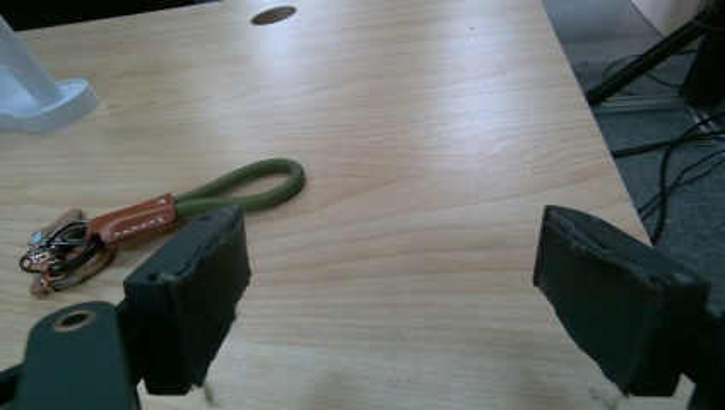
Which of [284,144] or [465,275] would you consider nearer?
[465,275]

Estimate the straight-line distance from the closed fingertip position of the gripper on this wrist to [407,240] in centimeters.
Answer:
4.1

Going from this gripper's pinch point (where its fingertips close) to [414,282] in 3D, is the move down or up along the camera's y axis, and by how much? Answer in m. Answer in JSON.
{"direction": "down", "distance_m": 0.022}

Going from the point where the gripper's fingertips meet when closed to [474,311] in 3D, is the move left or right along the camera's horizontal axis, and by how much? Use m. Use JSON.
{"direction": "right", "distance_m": 0.029}

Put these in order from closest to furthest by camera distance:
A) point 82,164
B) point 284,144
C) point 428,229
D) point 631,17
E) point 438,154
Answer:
point 428,229 → point 438,154 → point 284,144 → point 82,164 → point 631,17

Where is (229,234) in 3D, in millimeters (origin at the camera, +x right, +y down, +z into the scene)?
(-30, 7, 84)

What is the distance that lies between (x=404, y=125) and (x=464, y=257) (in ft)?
0.31

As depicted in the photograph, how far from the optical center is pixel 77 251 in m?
0.17

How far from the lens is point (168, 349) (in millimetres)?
66

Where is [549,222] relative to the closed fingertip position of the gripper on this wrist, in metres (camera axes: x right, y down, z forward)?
(0.034, -0.002, -0.027)

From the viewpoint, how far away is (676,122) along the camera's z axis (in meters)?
1.09

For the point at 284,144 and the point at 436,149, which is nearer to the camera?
the point at 436,149

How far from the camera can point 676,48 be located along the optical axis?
3.412 feet

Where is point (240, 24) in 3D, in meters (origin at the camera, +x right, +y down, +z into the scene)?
(-0.127, -0.189, 0.387)

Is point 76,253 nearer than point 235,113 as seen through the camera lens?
Yes

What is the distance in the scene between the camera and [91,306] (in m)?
0.06

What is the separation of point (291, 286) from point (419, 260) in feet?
0.17

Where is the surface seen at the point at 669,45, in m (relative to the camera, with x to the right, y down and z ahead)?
(0.867, -0.449, 1.040)

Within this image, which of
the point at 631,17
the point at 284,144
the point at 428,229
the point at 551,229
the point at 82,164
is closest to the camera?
the point at 551,229

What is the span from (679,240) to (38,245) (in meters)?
1.11

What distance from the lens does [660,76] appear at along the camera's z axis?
1.23 metres

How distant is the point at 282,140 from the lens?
8.59 inches

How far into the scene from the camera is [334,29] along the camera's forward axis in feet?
1.07

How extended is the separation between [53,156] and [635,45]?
182.7 cm

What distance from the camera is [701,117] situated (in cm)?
108.3

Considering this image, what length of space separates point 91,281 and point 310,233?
0.336 feet

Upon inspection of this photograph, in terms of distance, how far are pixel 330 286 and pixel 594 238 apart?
9.3cm
